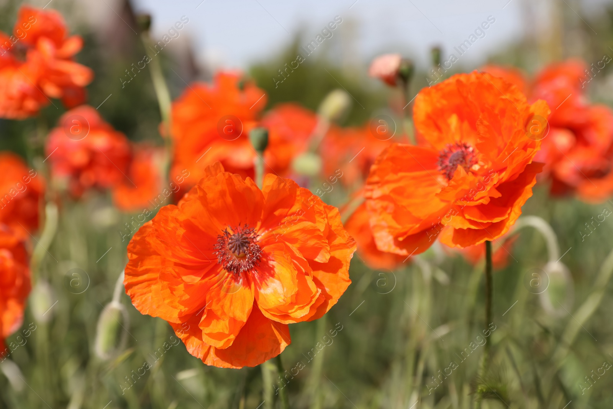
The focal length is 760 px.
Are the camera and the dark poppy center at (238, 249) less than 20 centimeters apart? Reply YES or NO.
NO
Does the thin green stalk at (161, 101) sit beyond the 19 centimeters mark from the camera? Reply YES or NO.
YES
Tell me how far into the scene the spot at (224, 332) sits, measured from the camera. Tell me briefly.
Roughly 24.7 centimeters.
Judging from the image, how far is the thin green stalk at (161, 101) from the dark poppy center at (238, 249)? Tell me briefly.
10.8 centimeters
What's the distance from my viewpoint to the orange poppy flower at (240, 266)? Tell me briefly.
26.8 centimeters.
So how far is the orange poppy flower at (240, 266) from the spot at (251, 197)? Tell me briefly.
Straight line: 2.5 centimeters.
